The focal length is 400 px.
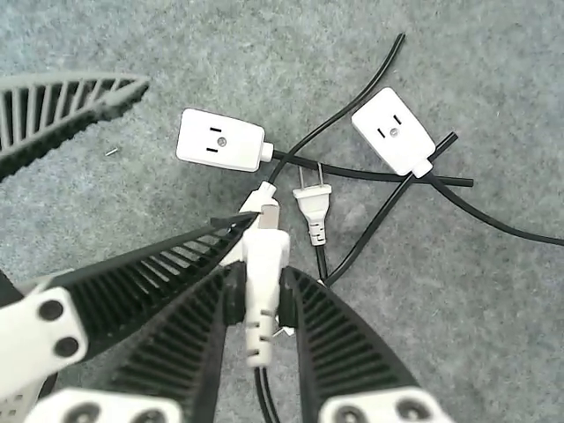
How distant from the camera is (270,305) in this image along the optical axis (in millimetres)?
118

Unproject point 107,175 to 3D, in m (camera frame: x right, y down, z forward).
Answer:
(-0.115, -0.023, 0.251)

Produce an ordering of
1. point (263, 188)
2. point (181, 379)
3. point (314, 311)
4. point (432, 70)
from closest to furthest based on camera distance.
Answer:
point (181, 379), point (314, 311), point (263, 188), point (432, 70)

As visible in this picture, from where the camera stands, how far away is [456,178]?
261 millimetres

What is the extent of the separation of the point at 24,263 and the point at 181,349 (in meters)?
0.222

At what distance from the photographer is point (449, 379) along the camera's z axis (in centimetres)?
27.6

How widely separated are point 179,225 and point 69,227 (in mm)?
68

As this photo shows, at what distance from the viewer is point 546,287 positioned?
27.8 centimetres

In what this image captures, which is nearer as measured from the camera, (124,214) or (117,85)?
(117,85)

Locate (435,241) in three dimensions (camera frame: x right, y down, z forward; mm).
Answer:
(98, 20, 270)

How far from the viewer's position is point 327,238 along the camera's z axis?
0.866 ft

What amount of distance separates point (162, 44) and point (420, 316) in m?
0.245

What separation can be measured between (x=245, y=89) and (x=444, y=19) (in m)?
0.138

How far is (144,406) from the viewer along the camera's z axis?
0.207 feet

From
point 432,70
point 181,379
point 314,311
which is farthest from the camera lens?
point 432,70

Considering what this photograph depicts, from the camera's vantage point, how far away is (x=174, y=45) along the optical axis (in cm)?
24.9

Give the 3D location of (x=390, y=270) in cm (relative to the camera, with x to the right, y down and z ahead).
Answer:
(6.8, 3.9, 26.8)

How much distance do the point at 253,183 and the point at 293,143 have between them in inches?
1.47

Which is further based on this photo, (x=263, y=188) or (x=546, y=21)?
(x=546, y=21)

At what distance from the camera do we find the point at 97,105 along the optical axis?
10.8 cm

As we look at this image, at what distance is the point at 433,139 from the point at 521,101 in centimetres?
6.6

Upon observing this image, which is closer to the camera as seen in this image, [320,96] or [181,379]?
[181,379]

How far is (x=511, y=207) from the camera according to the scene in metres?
0.272
